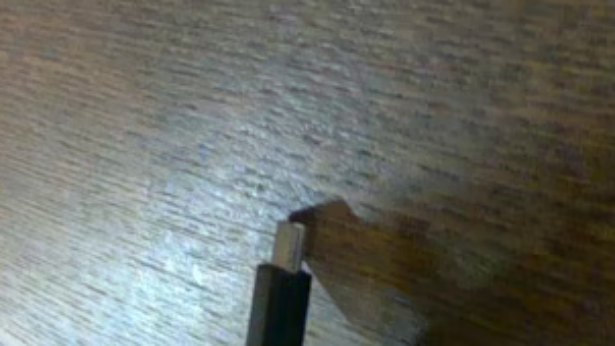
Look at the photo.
What's the depth to the spot at [121, 147]? (Unit: centimeters) Leave out the unit.
12.3
Please report the distance between the lens and the spot at [159, 320]. (Unit: centimeters) Leave out the unit.
13.4
What distance separates the spot at [322, 253] from the camera? (Unit: centimeters) Leave out the unit.
10.2
Could you estimate how far the spot at [607, 332] is from the camera? (Unit: centimeters) Leave out the unit.
7.9
Distance of the spot at [365, 206] relative to the spot at [104, 68]? (Unit: centimeters) Leave out the unit.
5.6
